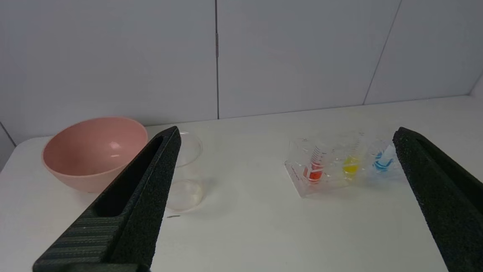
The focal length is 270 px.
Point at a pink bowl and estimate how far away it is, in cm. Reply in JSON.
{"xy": [88, 153], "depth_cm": 46.7}
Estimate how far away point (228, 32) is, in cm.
50.5
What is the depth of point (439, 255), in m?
0.406
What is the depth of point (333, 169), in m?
0.495
